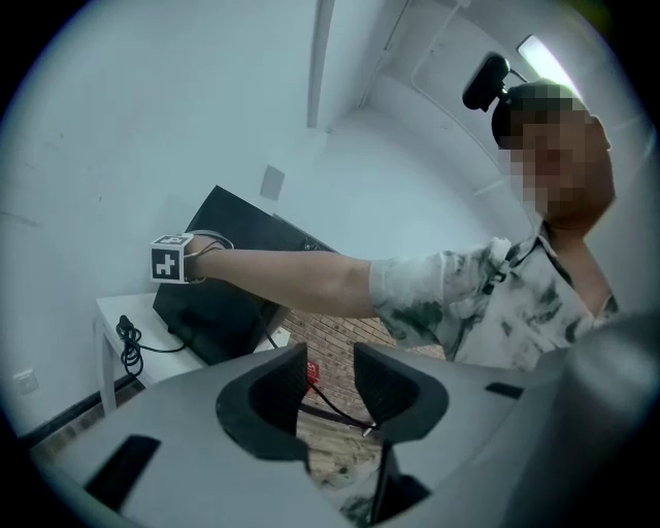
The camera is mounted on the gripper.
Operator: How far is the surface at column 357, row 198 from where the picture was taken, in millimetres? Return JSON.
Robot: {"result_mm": 1234}
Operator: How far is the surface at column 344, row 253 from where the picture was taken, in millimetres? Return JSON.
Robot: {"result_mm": 1188}
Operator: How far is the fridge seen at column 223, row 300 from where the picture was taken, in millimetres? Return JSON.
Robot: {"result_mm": 364}
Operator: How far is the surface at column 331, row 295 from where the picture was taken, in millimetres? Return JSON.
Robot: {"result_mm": 228}
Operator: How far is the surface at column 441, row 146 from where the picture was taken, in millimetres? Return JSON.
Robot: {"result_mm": 1361}
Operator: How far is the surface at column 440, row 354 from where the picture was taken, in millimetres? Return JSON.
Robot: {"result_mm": 1504}
